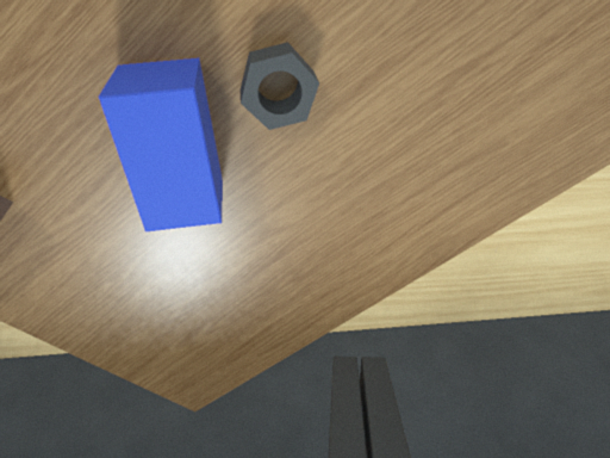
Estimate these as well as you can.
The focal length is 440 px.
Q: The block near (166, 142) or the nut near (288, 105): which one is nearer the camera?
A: The block.
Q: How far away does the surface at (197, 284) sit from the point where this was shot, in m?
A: 0.345 m.
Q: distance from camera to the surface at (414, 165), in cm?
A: 30.4 cm.
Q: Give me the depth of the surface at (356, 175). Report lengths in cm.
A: 30.3 cm.
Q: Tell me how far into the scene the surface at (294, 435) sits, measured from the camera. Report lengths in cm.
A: 61.0 cm.
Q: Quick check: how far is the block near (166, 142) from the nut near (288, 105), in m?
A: 0.074 m.
